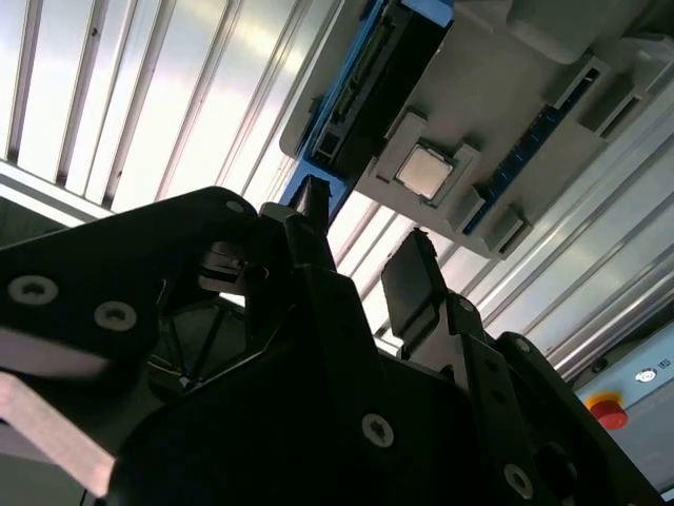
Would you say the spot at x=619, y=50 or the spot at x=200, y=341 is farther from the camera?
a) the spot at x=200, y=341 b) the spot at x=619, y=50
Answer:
a
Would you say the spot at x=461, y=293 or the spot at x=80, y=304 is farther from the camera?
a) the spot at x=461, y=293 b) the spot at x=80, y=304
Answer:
a
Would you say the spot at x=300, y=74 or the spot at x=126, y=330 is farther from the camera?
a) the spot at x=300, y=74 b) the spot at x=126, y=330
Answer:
a
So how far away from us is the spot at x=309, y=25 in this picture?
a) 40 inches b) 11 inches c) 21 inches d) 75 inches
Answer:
b
